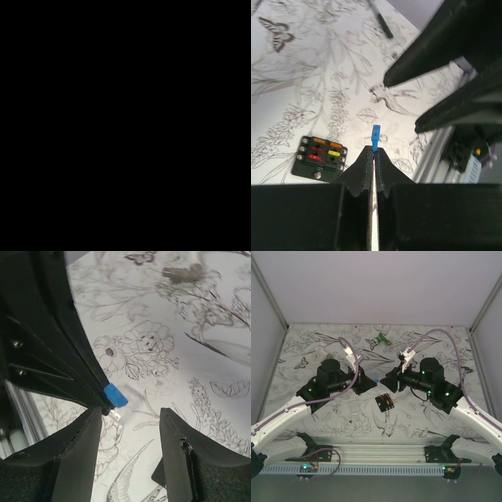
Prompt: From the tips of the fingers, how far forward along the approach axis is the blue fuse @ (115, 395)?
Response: 2.5 centimeters

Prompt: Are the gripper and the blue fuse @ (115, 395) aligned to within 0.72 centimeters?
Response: no

